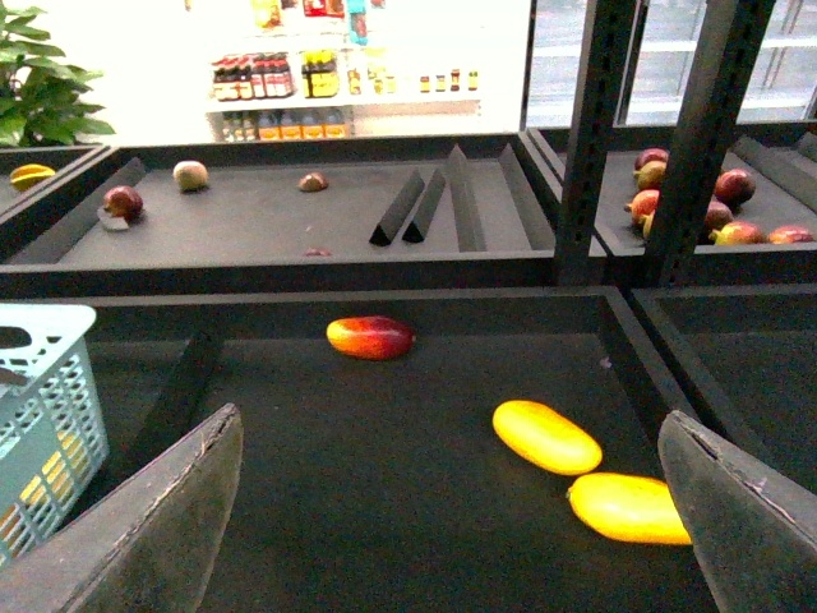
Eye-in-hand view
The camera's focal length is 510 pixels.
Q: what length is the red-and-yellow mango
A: 13.0cm.
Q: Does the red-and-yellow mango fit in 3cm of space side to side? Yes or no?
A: No.
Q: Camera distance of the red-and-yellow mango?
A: 74.4cm.
